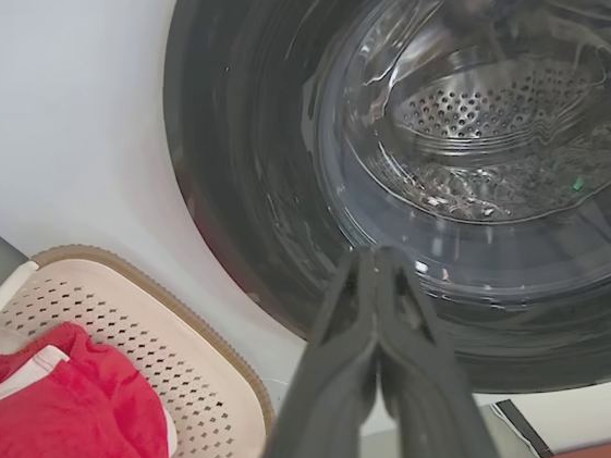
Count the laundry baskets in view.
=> One basket
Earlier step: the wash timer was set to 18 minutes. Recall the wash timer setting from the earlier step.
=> The wash timer was set to 18 minutes.
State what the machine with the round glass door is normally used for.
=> It is normally used for washing clothes and other laundry.
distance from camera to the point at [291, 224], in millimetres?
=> About 449 mm
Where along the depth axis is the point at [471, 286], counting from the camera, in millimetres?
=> About 487 mm
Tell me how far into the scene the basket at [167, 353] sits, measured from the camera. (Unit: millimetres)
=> About 561 mm
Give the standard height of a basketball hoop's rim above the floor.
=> 10 feet (about 3.05 m)
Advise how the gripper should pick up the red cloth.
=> Pinch a raised fold of the fabric and lift it slowly so it doesn't snag on anything.
